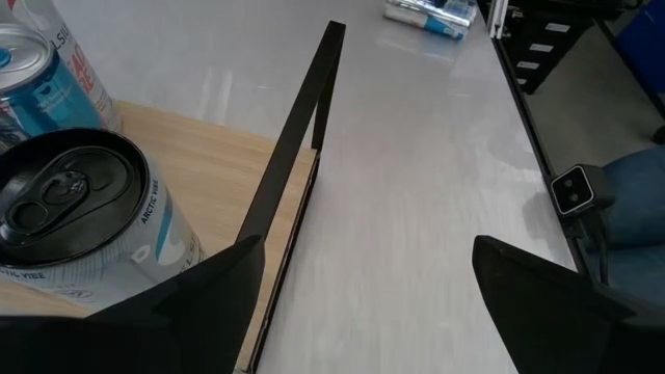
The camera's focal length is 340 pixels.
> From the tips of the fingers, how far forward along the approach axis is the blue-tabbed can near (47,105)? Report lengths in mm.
81 mm
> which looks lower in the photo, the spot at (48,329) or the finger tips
the spot at (48,329)
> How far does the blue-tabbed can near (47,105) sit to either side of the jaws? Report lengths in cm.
left by 16.1 cm
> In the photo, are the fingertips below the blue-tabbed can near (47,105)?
yes
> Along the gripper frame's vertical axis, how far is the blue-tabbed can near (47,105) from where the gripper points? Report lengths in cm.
up by 3.8 cm
